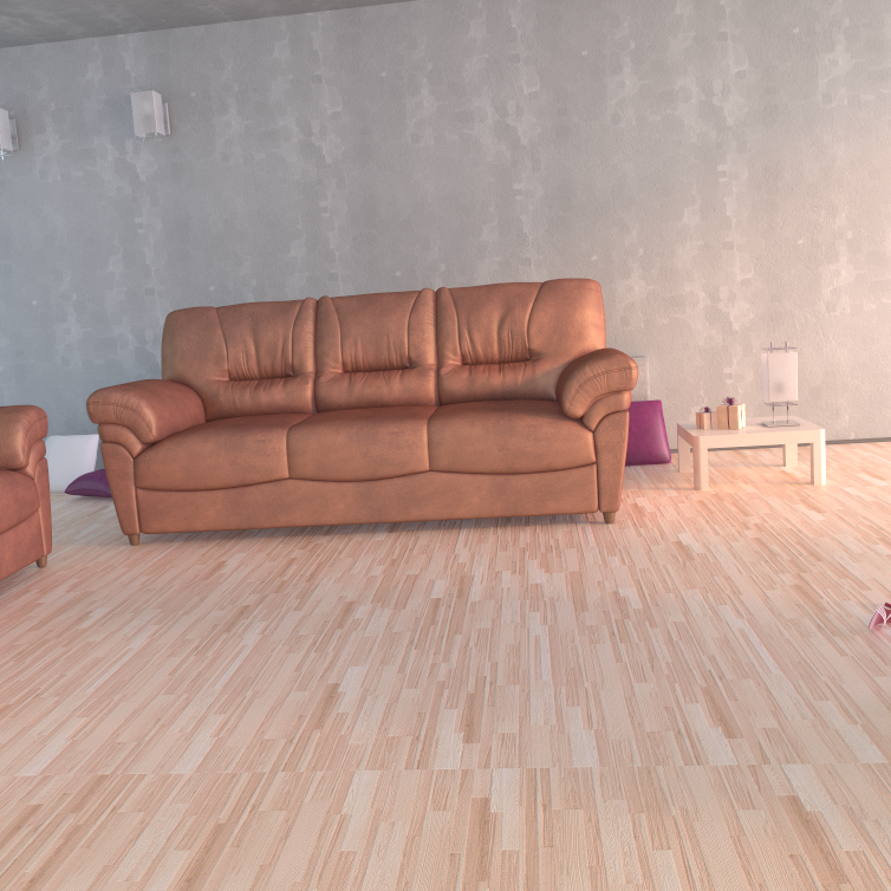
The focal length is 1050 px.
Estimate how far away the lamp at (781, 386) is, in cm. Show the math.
Endpoints: (780, 347), (780, 425)
Actual size ≈ 34.7 cm
Apparent size = 425 - 347 = 78 px
Depth = focal length × actual size / apparent size = 1050 × 34.7 / 78 = 467.1 cm
